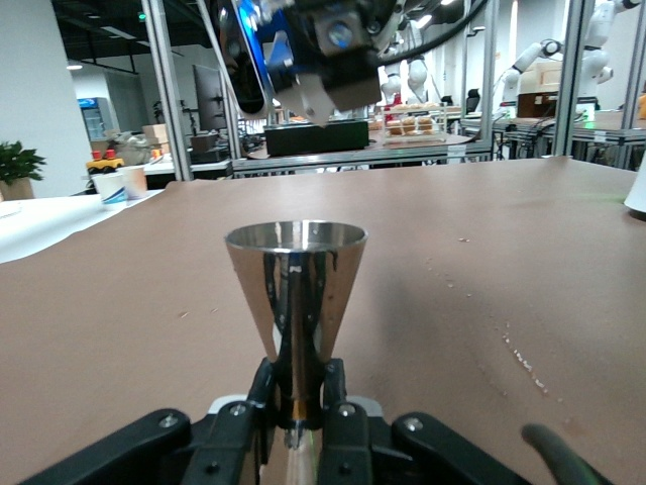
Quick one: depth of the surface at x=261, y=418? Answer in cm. Approx. 12.6 cm
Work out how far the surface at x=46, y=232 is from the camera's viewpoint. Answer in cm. Approx. 77.7 cm
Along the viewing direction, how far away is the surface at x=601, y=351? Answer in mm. Approx. 287 mm
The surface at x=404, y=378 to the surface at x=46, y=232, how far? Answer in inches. Approx. 31.6 in
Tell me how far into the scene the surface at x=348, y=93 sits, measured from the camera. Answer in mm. Approx. 263 mm
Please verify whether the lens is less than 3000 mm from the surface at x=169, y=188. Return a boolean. True
